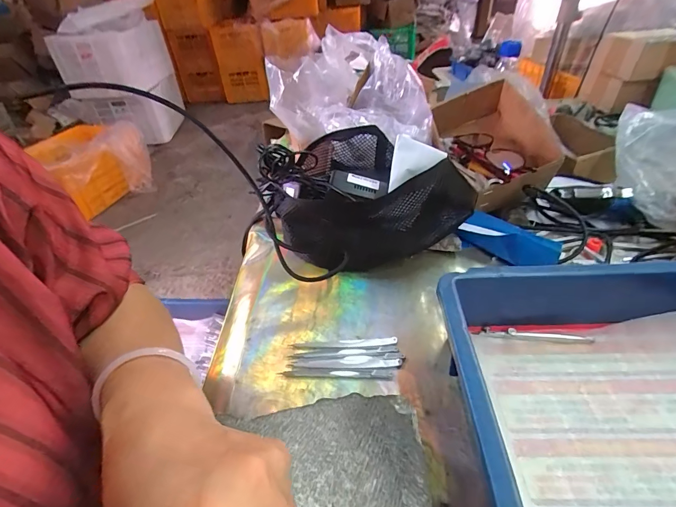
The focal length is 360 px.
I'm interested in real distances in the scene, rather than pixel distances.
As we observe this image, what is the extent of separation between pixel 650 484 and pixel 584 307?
0.141 metres

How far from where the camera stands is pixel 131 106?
2.286 meters

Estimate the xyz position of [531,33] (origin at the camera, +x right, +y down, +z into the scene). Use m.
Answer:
(0.677, -0.772, 1.262)

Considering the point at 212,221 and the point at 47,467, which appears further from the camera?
the point at 212,221

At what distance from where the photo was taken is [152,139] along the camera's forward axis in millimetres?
2326

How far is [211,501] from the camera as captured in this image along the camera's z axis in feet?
0.438

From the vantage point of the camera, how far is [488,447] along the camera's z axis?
0.219 metres

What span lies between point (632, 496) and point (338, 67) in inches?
26.56

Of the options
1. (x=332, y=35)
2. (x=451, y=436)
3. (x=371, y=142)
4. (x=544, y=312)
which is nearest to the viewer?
(x=451, y=436)

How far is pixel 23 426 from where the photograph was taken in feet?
0.570

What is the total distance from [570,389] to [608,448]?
48 millimetres

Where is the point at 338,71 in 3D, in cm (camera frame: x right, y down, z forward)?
(0.1, -33.3, 65.9)

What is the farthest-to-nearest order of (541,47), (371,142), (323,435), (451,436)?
(541,47), (371,142), (451,436), (323,435)

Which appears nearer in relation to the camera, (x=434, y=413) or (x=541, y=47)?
(x=434, y=413)

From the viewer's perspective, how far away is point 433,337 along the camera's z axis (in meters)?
0.365

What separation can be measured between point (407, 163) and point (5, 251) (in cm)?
34.2

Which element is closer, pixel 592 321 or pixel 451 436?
pixel 451 436

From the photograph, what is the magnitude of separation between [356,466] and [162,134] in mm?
2525

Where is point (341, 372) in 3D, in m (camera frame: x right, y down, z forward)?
(0.004, 0.111, 0.338)

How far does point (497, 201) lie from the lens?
0.460 meters

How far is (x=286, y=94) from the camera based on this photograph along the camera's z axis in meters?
0.697

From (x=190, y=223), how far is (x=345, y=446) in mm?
1608

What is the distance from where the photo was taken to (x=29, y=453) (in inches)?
6.74
